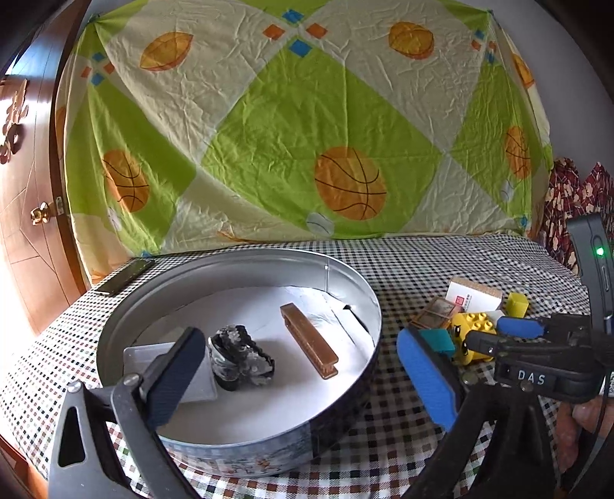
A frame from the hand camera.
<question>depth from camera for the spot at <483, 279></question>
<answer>about 318 millimetres</answer>
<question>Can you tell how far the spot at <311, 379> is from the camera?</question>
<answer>about 190 millimetres</answer>
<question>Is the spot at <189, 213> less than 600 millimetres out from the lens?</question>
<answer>yes</answer>
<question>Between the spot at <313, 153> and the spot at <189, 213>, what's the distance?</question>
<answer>about 299 millimetres</answer>
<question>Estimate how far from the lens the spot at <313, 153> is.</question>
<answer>about 428 millimetres</answer>
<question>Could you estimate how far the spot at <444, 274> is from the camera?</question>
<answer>about 354 millimetres</answer>
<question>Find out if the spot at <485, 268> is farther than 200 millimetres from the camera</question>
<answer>yes</answer>
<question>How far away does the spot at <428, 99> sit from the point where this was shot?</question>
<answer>about 374 millimetres</answer>
